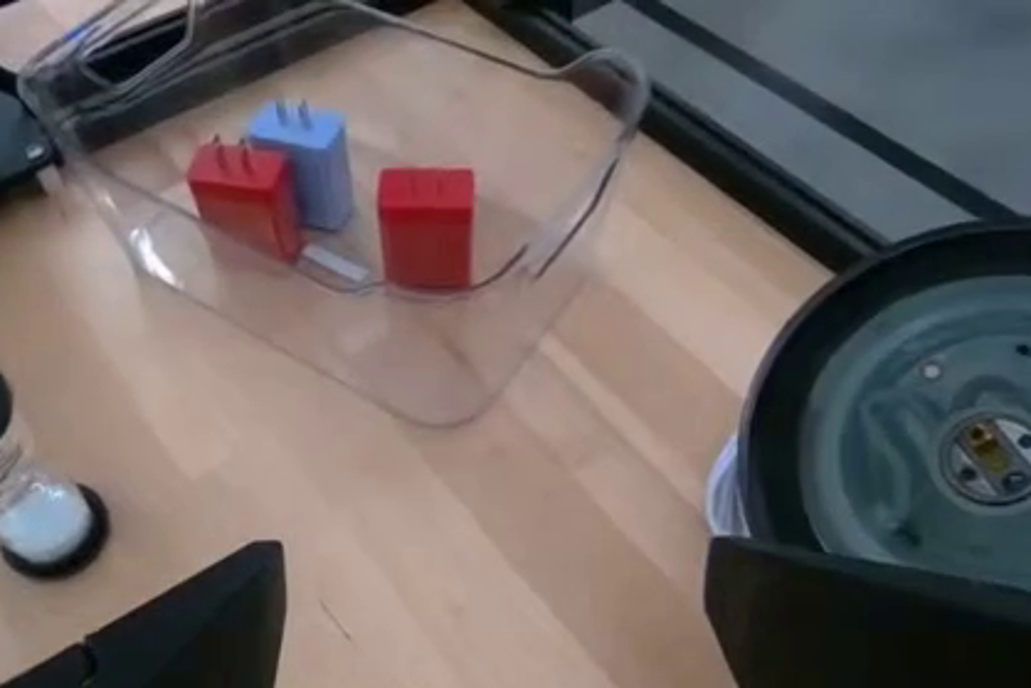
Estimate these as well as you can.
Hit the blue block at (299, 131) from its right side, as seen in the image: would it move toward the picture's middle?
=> No.
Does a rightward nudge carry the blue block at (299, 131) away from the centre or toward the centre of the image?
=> Toward the centre.
